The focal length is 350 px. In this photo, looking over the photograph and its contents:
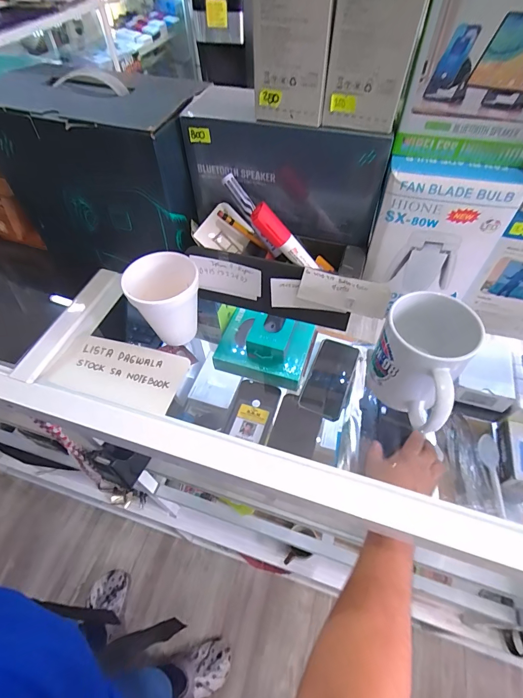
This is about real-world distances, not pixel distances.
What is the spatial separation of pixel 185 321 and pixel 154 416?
108mm

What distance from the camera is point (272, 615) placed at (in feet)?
3.545

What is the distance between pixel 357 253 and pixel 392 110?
13.1 centimetres

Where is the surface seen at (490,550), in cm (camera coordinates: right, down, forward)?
(19.1, 16.8, 29.2)

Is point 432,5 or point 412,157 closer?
point 432,5

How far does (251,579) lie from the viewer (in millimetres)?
1142

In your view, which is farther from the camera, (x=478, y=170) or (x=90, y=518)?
(x=90, y=518)

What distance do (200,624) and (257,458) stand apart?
107.1 cm

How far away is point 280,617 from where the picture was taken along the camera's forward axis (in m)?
1.073

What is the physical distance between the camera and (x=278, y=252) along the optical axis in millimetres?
381

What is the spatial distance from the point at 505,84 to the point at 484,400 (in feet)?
1.453

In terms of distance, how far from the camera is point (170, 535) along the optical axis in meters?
1.216

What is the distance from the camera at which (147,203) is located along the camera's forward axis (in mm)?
373

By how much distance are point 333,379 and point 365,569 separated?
0.488 m

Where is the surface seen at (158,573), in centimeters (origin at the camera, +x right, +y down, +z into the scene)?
(-34.1, 74.0, 115.4)

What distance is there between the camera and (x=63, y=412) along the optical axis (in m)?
0.369

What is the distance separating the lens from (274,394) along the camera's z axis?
0.650 metres

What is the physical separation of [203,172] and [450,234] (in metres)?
0.255

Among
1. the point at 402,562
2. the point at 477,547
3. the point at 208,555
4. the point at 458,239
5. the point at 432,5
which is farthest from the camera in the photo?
the point at 208,555

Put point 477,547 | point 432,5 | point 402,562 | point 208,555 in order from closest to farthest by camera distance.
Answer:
point 432,5, point 477,547, point 402,562, point 208,555

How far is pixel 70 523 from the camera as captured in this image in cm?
127.3

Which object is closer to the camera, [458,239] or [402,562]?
[458,239]

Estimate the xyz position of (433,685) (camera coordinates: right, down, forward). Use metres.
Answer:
(0.495, 0.964, 1.003)
